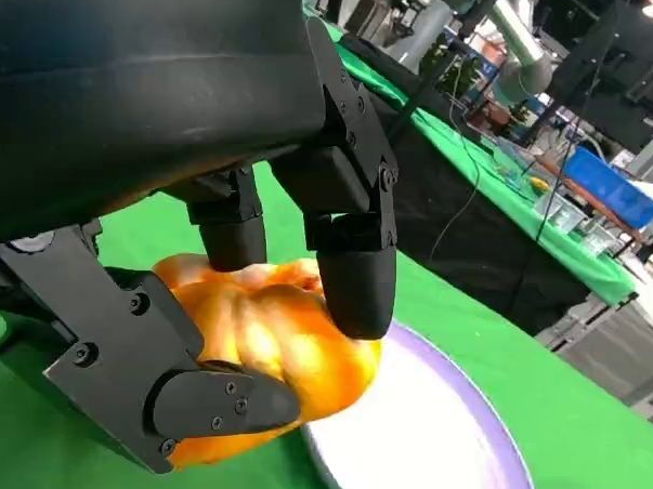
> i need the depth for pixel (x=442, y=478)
Pixel (x=442, y=478) lies at roughly 28 centimetres from the camera.
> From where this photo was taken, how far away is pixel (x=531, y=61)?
From the viewpoint of this photo, pixel (x=531, y=61) is 137 centimetres away.
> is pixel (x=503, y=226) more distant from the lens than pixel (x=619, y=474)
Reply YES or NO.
YES
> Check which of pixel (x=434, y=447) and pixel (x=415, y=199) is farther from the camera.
In this photo, of pixel (x=434, y=447) and pixel (x=415, y=199), the more distant one is pixel (x=415, y=199).
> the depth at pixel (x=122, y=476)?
The estimated depth of pixel (x=122, y=476) from the camera is 19 centimetres.
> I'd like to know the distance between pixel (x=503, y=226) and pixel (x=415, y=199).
Pixel (x=503, y=226) and pixel (x=415, y=199) sit about 21 centimetres from each other.
